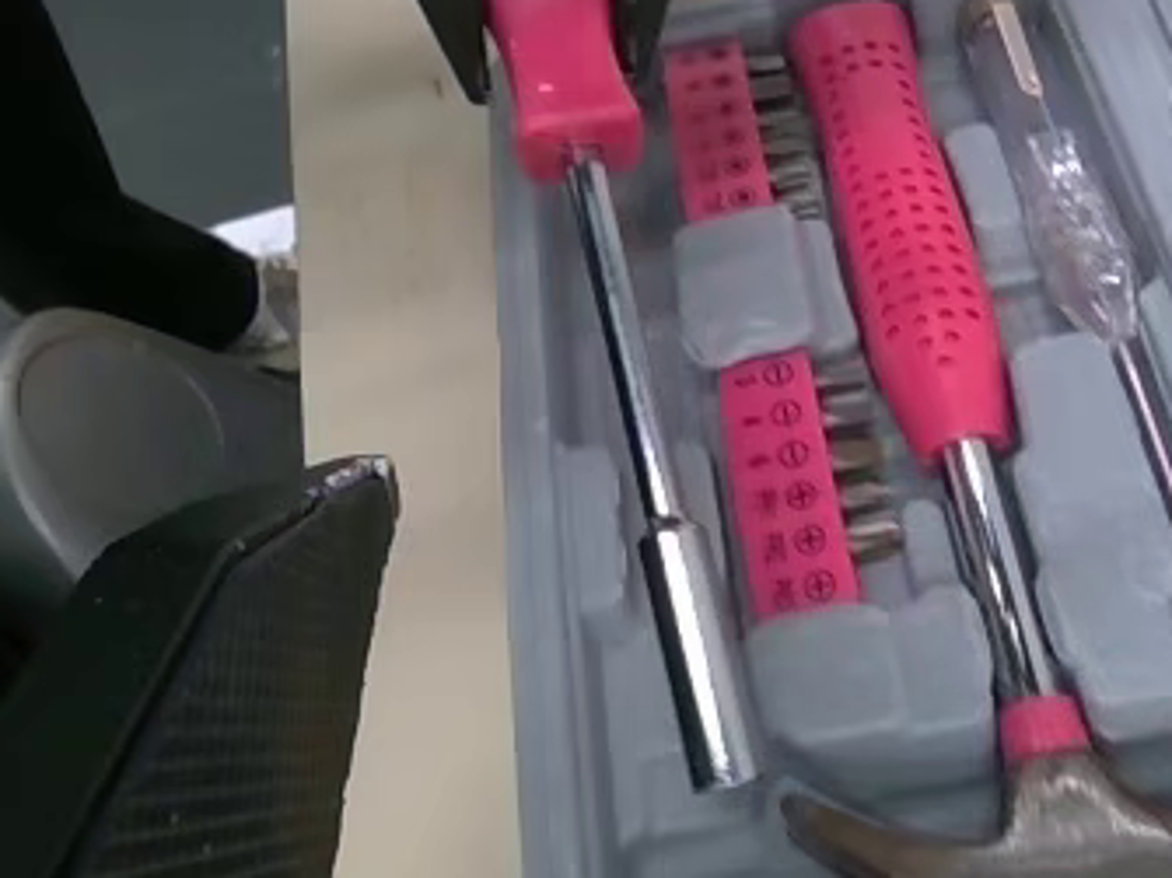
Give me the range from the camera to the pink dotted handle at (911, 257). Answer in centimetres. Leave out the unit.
23.0
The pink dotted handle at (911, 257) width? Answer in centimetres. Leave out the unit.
2.1
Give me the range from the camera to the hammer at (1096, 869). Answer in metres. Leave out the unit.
0.177
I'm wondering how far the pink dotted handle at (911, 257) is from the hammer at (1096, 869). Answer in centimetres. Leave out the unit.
10.0
